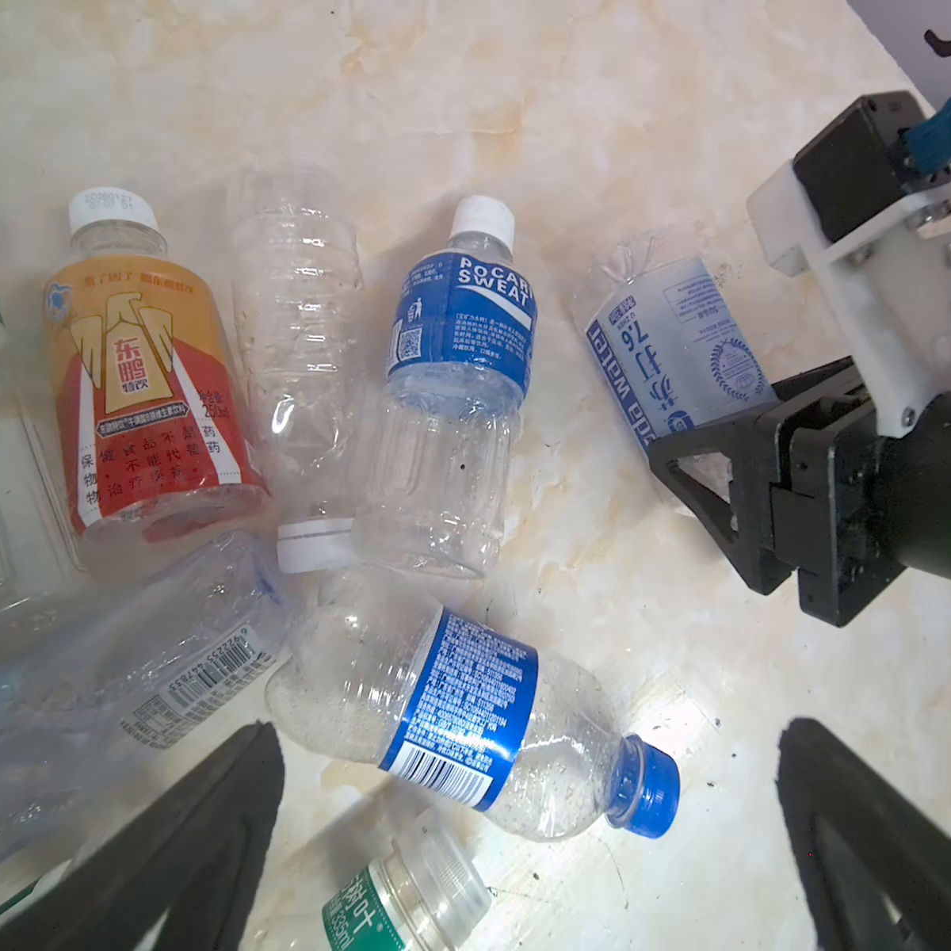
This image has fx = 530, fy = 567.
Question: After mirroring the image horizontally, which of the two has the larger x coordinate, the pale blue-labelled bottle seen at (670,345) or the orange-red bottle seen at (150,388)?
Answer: the orange-red bottle

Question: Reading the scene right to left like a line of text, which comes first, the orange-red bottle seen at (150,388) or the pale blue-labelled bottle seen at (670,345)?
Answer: the pale blue-labelled bottle

